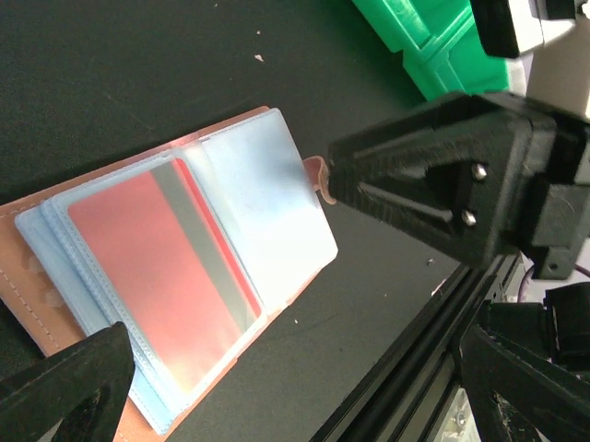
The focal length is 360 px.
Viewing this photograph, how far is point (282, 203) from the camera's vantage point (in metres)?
0.20

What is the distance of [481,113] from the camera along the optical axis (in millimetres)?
174

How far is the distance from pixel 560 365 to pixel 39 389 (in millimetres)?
436

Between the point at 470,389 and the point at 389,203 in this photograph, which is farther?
the point at 389,203

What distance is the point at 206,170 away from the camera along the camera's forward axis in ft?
0.55

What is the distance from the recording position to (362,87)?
314 mm

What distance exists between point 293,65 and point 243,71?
0.162 feet

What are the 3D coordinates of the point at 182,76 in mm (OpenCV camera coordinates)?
(-56, -73, 178)

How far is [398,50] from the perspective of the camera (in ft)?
1.16

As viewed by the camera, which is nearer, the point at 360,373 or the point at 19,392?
the point at 19,392

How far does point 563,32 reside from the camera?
0.14 metres

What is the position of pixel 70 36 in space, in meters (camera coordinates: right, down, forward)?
(-0.090, -0.075, 0.142)

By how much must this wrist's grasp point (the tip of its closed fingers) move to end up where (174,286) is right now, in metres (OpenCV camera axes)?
(-0.050, -0.008, 0.050)

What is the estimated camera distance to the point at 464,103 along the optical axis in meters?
0.18

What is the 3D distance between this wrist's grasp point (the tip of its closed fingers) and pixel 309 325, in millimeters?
125

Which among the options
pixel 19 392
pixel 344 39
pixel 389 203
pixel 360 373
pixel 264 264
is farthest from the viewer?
pixel 344 39

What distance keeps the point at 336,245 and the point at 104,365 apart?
18.3 cm

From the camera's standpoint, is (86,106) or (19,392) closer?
(19,392)

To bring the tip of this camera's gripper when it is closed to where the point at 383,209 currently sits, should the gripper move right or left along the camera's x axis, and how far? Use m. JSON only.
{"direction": "right", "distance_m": 0.039}

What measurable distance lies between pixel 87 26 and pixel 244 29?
0.314 feet

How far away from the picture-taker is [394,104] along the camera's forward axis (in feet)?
1.17

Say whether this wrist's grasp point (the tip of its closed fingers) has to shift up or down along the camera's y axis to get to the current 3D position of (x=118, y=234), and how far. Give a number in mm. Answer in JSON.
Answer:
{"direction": "up", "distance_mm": 29}

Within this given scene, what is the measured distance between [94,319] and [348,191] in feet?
0.37

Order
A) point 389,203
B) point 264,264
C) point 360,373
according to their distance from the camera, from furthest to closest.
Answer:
point 360,373 > point 264,264 > point 389,203

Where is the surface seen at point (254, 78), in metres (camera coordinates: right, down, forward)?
(-0.025, -0.087, 0.216)

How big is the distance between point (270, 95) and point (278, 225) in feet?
0.28

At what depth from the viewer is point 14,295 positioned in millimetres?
112
